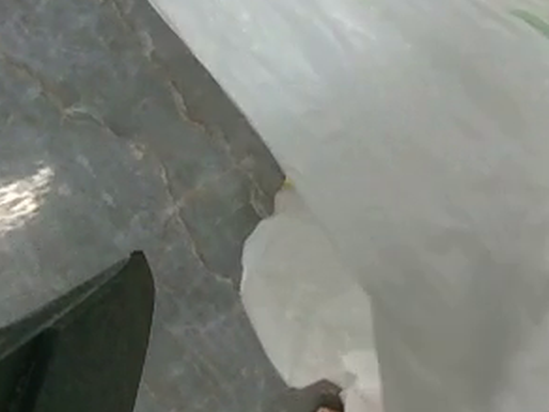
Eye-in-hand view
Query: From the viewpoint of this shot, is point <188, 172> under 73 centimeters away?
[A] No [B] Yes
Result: B
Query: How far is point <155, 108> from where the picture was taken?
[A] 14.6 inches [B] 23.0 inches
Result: A
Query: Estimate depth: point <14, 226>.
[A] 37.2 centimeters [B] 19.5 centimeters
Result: A
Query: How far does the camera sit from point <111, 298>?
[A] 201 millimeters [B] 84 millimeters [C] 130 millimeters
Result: C
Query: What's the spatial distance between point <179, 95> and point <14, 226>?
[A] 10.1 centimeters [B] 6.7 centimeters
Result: A
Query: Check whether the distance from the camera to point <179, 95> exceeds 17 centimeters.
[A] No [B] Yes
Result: B
